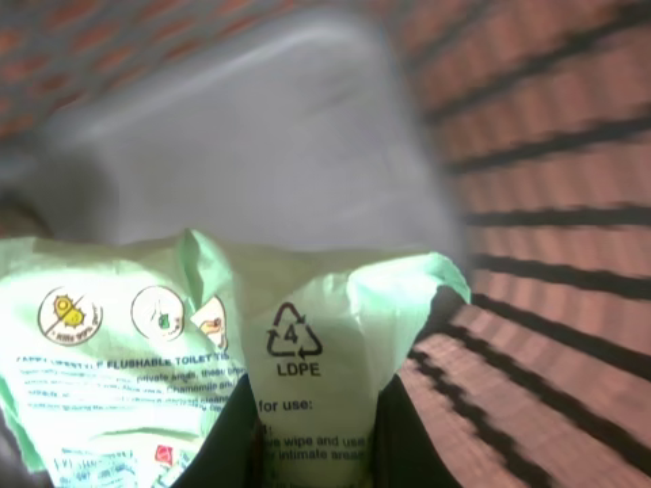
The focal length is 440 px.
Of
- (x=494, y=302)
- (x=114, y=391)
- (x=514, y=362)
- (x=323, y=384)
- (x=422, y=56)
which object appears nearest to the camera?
(x=323, y=384)

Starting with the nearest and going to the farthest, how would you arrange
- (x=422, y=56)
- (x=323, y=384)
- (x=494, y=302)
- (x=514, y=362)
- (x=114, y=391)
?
(x=323, y=384) < (x=114, y=391) < (x=514, y=362) < (x=422, y=56) < (x=494, y=302)

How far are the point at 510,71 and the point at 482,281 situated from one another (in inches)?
5.46

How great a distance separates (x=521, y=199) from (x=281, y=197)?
0.464ft

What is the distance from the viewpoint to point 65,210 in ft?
0.882

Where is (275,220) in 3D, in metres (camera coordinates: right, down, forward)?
(-0.033, -0.016, 0.289)

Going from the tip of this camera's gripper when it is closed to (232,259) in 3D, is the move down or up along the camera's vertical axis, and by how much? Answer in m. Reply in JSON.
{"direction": "up", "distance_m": 0.031}

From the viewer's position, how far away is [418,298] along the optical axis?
8.4cm

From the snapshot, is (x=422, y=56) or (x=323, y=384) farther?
(x=422, y=56)

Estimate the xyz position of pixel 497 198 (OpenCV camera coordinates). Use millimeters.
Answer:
(98, -26, 261)

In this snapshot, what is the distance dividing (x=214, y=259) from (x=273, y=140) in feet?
0.669

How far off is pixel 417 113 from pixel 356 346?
243mm

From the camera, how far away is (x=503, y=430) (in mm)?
201

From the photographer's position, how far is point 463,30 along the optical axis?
0.221 meters

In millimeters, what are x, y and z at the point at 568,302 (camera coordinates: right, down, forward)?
(123, 30, 231)

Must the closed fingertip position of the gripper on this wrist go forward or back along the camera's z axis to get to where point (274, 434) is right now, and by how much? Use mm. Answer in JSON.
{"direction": "back", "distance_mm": 25}

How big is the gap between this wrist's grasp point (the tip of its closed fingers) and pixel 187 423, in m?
0.024

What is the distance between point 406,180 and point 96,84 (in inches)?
7.81

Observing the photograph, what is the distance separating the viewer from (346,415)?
0.231 ft

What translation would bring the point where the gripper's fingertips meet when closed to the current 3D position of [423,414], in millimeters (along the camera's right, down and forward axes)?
(59, 55, 139)

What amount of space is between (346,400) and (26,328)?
2.90 inches

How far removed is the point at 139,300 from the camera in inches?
3.64

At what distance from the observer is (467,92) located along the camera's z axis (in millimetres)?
242

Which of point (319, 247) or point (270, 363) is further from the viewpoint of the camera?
point (319, 247)

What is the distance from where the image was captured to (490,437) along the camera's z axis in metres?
0.201

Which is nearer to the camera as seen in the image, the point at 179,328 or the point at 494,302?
the point at 179,328

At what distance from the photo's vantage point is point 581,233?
21.2 cm
